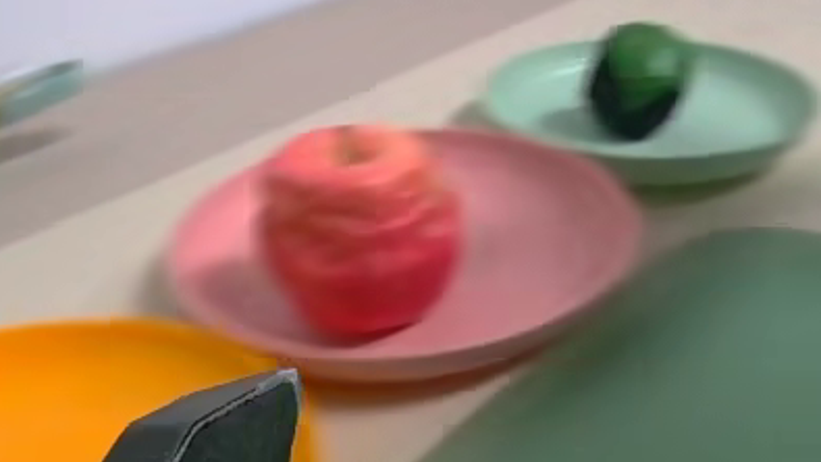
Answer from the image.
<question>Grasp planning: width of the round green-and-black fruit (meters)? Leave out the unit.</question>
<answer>0.050</answer>
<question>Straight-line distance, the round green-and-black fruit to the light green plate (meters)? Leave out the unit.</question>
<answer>0.087</answer>
